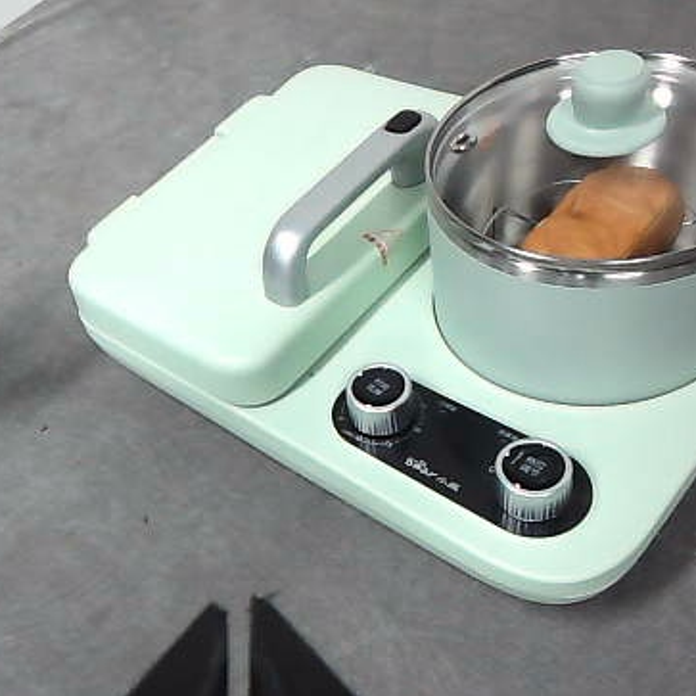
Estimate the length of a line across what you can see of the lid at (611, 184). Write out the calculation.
Physical span ≈ 10.4 cm
Endpoints: (611, 50), (611, 282)
Span in the image = 282 - 50 = 232 px
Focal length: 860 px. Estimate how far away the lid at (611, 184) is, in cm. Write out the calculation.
Depth = focal length * physical span / span in the image = 860 * 10.4 / 232 = 38.6 cm
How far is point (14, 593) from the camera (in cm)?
49.2
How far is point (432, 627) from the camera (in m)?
0.429
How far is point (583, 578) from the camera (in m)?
0.373
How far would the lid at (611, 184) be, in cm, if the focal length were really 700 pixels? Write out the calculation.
Depth = focal length * physical span / span in the image = 700 * 10.4 / 232 = 31.4 cm
